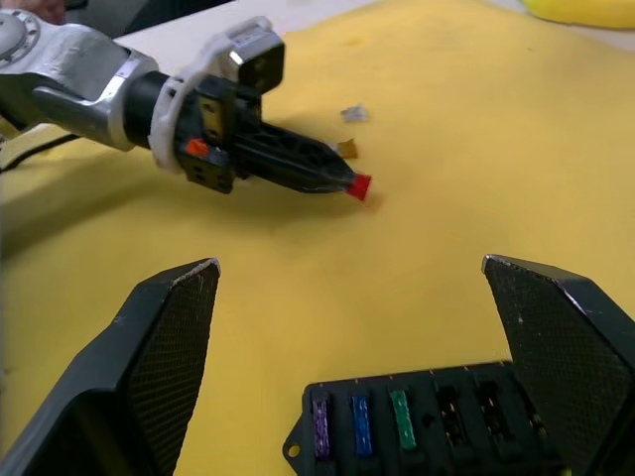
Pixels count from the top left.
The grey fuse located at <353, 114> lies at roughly 31.0 cm from the camera.
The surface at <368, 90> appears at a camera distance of 33.2 cm.
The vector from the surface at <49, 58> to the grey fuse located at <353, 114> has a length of 20.4 cm.
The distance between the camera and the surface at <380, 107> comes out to 31.3 cm.
